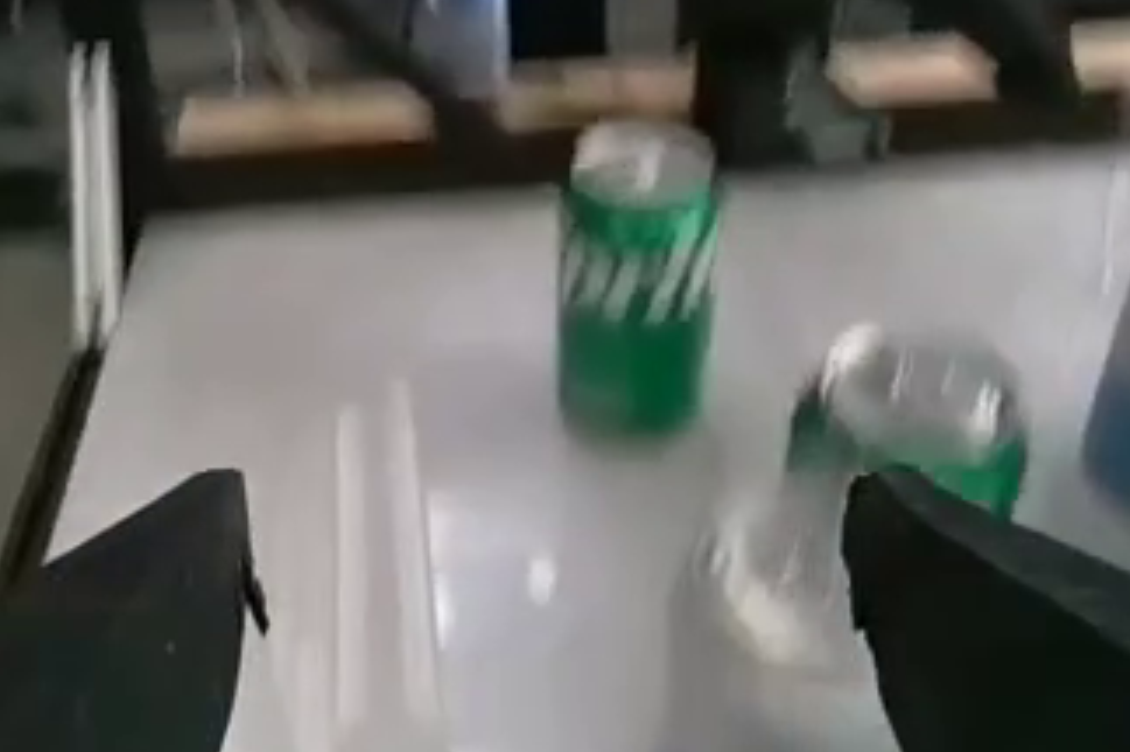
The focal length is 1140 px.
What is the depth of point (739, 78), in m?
0.651
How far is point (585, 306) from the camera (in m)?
0.448
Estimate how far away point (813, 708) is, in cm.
24.4
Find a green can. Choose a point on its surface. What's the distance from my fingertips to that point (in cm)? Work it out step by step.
Where the fingertips would meet: pixel (557, 511), depth ≈ 10.9 cm
Green can: pixel (641, 274), depth ≈ 43.2 cm
Forward = object depth - fingertip depth = 43.2 - 10.9 = 32.3 cm
Right of the fingertips ≈ 6.3 cm
Down from the fingertips ≈ -3.5 cm
Distance = sqrt(forward^2 + right^2 + down^2) = sqrt(32.3^2 + 6.3^2 + (-3.5)^2) = 33.1 cm
